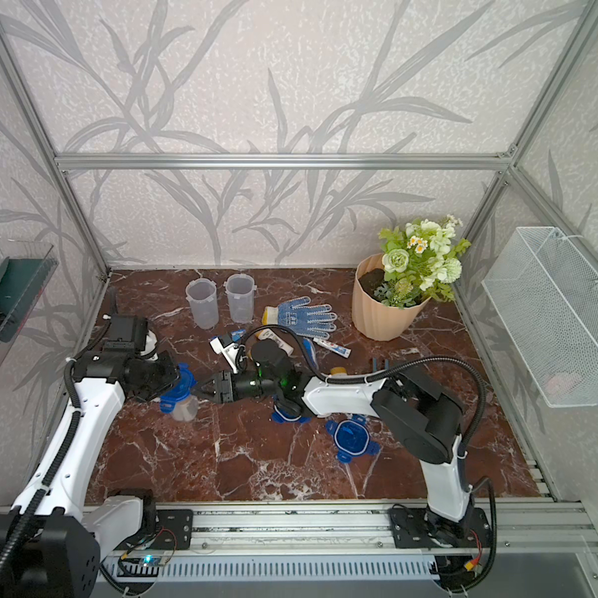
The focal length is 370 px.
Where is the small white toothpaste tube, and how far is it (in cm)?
(346, 353), 101.7 cm
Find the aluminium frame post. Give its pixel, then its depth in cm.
(40, 136), 88.5 cm
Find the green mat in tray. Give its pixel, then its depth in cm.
(6, 303), 71.7 cm
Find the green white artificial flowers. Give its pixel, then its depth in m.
(423, 254), 0.858 m
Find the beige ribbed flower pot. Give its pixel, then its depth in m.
(378, 320), 0.952 m
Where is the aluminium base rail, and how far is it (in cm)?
(245, 537), 74.6 cm
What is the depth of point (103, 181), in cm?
102.3
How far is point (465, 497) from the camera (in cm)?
63.4
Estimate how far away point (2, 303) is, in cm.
72.6
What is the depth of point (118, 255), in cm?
123.4
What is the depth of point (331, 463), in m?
0.837
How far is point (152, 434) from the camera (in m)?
0.882
